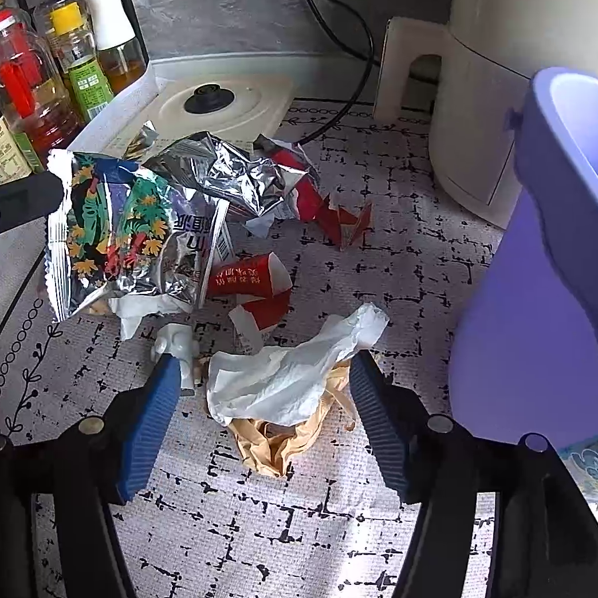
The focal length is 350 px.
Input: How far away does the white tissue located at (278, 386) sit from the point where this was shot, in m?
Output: roughly 0.144 metres
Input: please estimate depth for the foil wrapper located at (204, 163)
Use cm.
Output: roughly 19.0 centimetres
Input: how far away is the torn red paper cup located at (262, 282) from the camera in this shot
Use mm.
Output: roughly 219 millimetres
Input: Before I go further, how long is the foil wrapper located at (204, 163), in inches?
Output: roughly 3.1 inches
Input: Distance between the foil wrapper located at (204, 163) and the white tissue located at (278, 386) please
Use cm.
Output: roughly 12.4 centimetres
